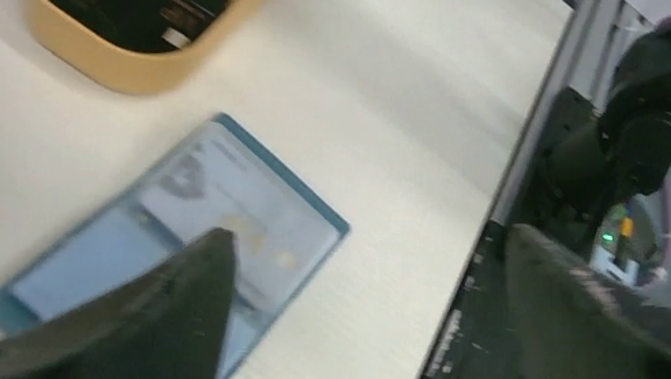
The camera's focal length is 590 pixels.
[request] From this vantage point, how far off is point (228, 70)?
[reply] 0.371 m or so.
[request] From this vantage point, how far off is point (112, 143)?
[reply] 0.321 m or so.
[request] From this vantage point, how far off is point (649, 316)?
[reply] 0.085 m or so.
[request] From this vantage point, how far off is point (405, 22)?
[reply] 0.460 m or so.
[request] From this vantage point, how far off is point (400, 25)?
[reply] 0.455 m or so.
